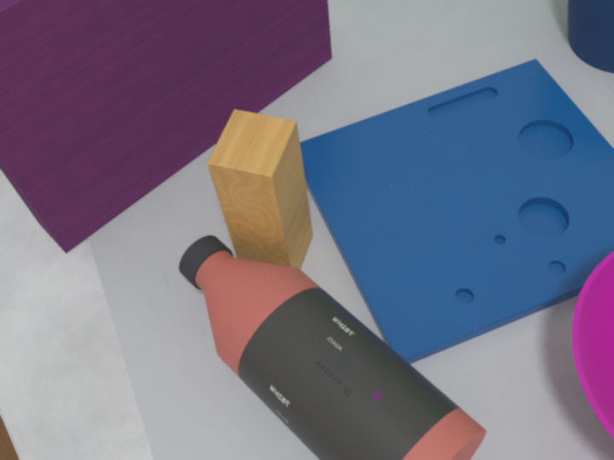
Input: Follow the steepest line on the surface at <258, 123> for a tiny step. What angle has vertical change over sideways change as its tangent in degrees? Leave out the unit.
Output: 0
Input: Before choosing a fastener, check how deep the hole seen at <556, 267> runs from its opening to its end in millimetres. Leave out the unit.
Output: 3
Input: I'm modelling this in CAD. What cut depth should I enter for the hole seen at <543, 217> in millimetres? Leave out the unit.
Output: 7
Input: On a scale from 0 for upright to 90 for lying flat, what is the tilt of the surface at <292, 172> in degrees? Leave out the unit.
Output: 0
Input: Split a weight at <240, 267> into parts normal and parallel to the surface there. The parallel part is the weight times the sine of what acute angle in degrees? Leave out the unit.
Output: 32
